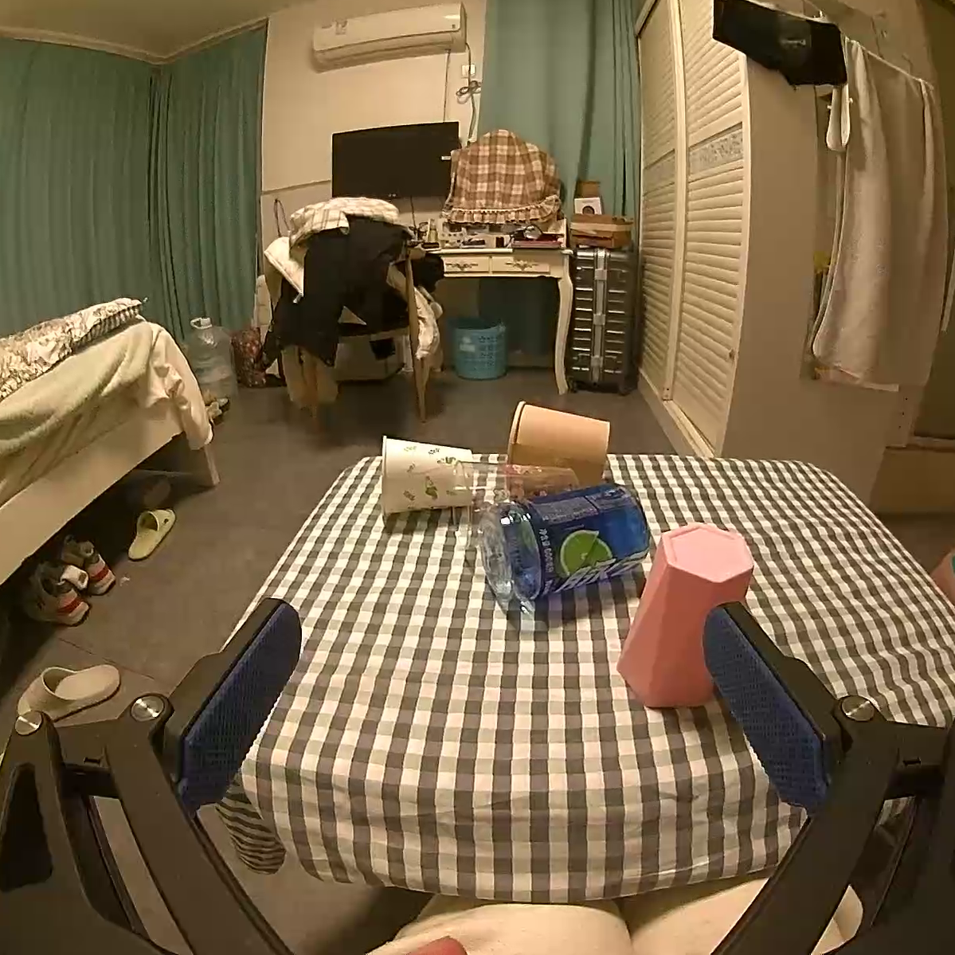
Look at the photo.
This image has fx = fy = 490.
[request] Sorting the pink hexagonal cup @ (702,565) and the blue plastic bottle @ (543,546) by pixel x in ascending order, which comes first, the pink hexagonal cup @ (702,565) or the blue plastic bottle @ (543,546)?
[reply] The blue plastic bottle
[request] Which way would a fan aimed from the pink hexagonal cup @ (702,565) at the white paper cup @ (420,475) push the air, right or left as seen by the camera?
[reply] Left
